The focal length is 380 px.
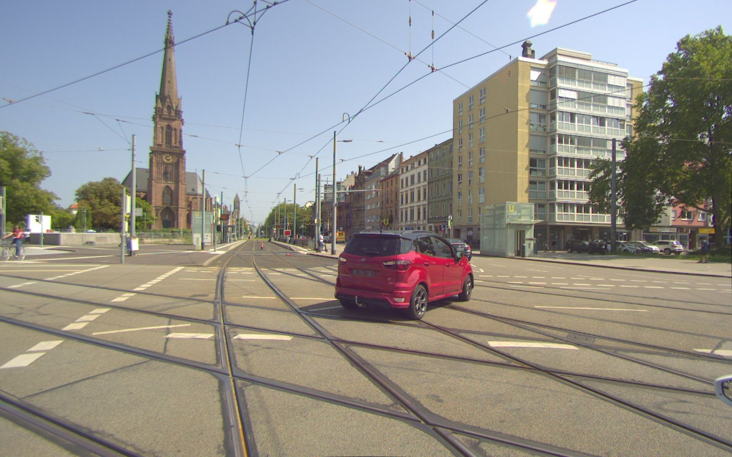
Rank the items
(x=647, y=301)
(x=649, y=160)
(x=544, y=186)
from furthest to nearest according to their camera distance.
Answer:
(x=544, y=186), (x=649, y=160), (x=647, y=301)

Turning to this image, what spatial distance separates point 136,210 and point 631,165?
143ft

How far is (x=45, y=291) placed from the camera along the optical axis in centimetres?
946

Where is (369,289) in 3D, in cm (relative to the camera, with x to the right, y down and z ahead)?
(1, 94, 630)

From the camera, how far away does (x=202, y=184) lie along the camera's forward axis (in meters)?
35.3

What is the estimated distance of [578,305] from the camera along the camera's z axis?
8.43 m

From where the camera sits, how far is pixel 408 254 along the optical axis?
6.67m

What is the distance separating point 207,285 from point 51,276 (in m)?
6.19

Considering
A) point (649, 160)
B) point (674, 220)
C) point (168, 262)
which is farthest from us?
point (674, 220)

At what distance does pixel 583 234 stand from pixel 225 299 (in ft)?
170

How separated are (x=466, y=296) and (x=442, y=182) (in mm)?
57028

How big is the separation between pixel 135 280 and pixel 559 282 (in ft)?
44.8

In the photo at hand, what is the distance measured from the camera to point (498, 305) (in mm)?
8103

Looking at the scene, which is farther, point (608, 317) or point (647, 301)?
point (647, 301)

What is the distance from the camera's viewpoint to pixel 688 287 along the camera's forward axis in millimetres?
11159

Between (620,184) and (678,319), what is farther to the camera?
(620,184)

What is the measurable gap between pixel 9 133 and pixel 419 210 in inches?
3355

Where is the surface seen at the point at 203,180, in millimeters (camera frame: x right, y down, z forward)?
(-15589, -4607, 35266)

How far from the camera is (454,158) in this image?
59605 mm

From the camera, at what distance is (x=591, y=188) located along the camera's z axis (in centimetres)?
3881

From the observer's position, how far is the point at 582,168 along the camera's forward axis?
155 ft

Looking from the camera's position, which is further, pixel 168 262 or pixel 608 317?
pixel 168 262

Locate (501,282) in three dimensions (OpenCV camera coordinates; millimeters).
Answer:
(4306, 1599, 12163)
